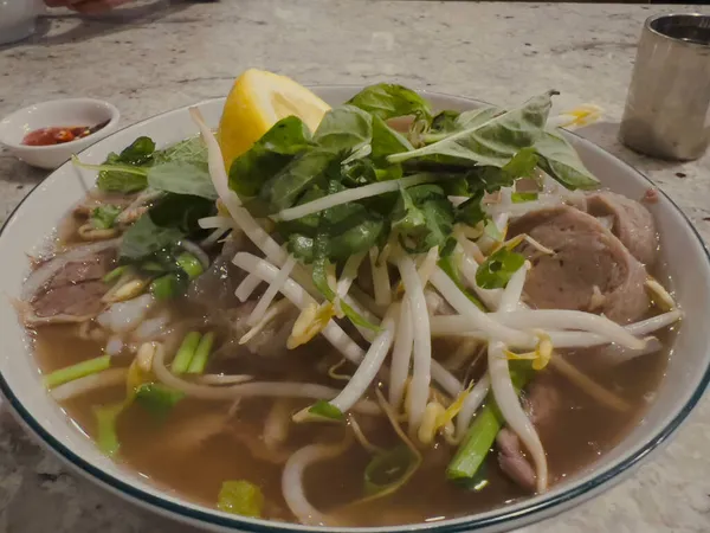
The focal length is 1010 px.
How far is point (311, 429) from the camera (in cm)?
27.4
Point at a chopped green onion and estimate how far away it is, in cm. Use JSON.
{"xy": [483, 432], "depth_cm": 26.4}
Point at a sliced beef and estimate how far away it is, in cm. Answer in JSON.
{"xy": [581, 265], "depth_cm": 30.2}
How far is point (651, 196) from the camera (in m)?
0.327
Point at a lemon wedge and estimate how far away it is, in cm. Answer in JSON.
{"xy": [263, 109], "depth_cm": 30.9}
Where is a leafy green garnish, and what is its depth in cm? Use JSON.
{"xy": [488, 137], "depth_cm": 28.6}
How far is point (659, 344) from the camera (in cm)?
29.4
